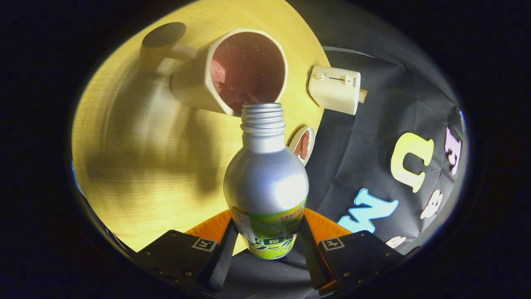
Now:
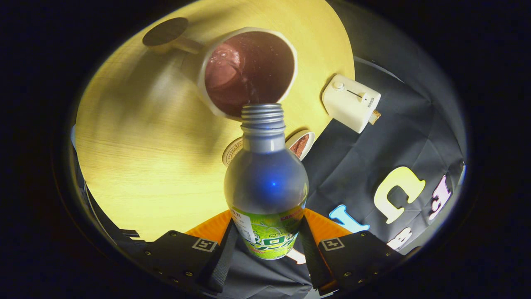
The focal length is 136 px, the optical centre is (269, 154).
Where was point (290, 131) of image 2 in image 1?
[291, 131]
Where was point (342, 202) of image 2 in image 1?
[361, 186]
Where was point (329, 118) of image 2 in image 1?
[321, 109]
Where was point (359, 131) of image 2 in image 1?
[353, 112]
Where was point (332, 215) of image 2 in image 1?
[357, 201]
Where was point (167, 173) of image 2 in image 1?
[186, 197]
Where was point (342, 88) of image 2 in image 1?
[324, 77]
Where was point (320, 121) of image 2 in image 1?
[314, 114]
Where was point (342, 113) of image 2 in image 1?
[332, 100]
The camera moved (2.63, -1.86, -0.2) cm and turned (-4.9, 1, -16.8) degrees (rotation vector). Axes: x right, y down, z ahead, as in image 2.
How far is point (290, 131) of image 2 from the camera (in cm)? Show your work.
In image 1: (291, 131)
Lens distortion: small
Without the rotation = (291, 131) rotated by (4.9, -1, 16.8) degrees = (296, 126)
Parallax in x = 296 - 290 = 6 px, too small to triangulate
Estimated depth: about 44.0 cm
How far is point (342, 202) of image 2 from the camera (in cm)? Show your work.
In image 1: (361, 186)
Lens distortion: too large to triangulate
Estimated depth: about 59.1 cm
